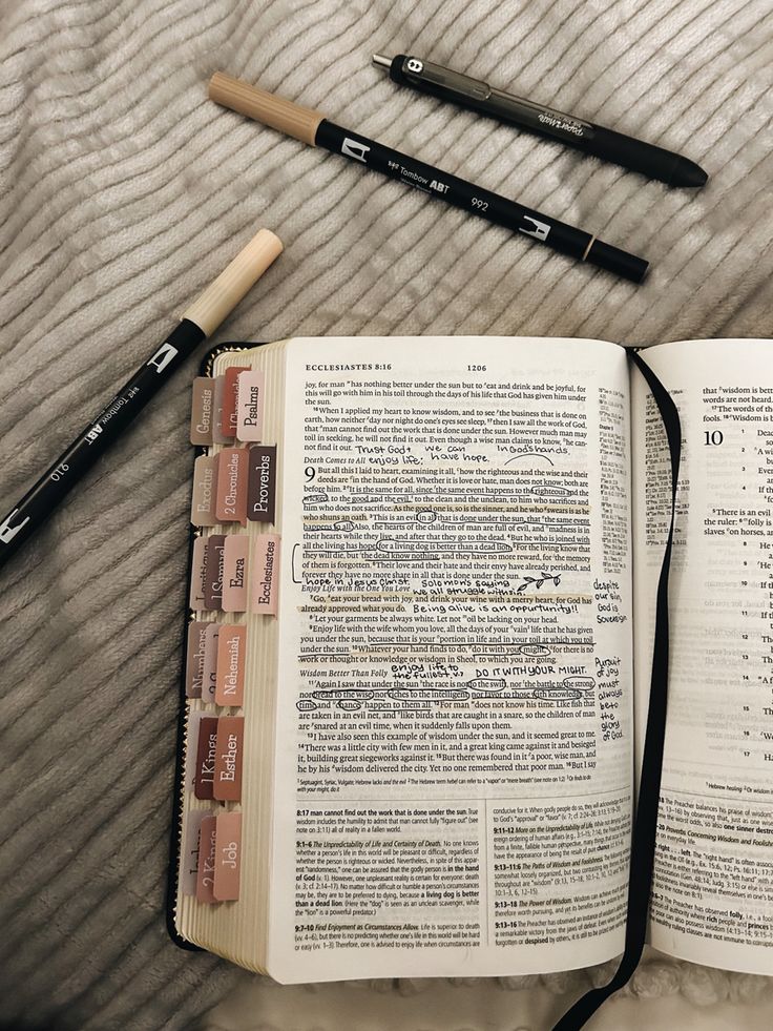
(1) How long is it, the cream pen cap located at (265,107)?
Solution: about 4.6 cm
(2) Not the length, the width: how wide is the cream pen cap located at (265,107)?
Solution: about 1.2 cm
(3) What depth does the camera see the bible page located at (452,658) at?
Solution: about 37.0 cm
(4) Can u tell how long the bible page located at (452,658) is
Solution: about 21.8 cm
